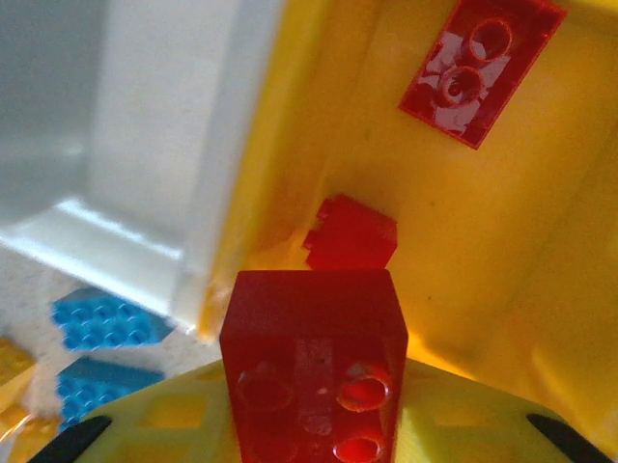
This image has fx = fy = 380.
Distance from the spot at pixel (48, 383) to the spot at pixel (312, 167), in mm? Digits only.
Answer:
256
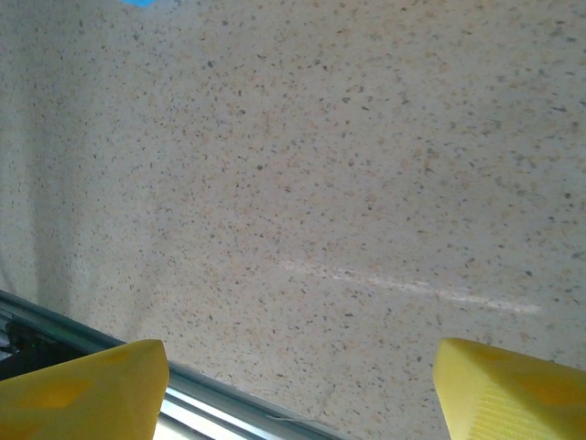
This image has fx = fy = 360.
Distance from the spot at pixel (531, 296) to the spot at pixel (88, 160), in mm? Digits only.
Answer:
351
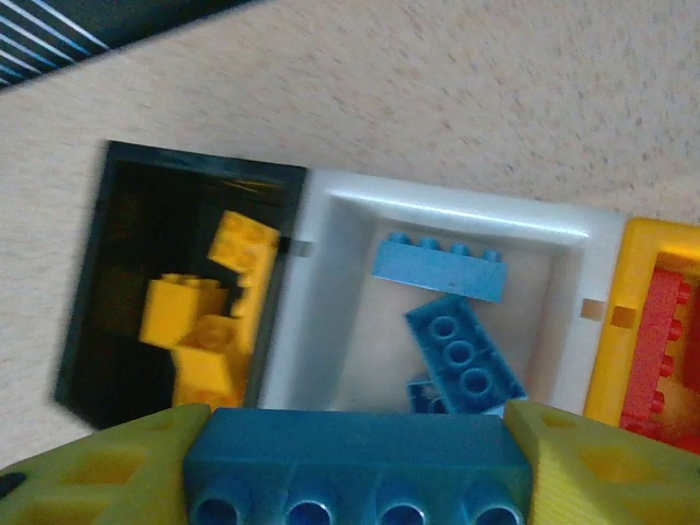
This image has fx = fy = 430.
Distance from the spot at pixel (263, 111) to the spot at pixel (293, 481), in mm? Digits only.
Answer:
255
